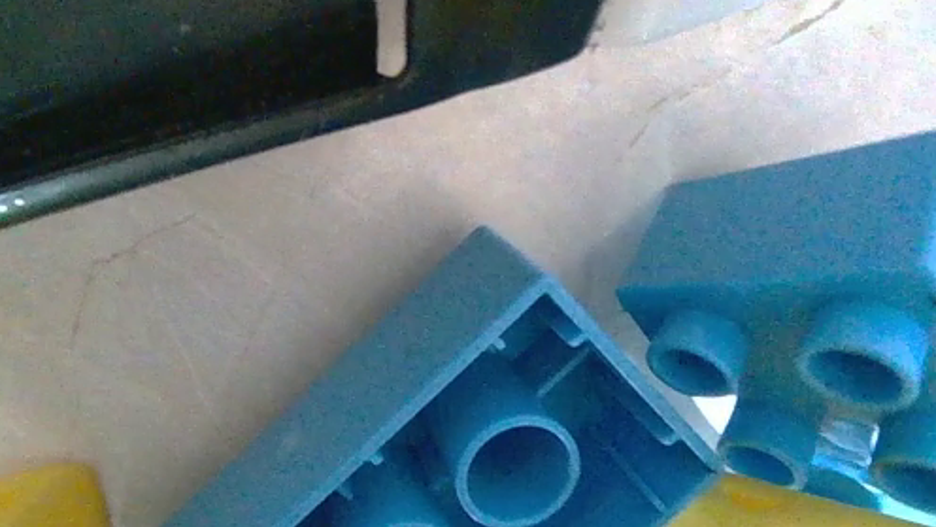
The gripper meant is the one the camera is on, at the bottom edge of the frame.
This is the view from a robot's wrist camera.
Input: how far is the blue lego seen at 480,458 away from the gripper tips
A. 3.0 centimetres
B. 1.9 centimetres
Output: B. 1.9 centimetres
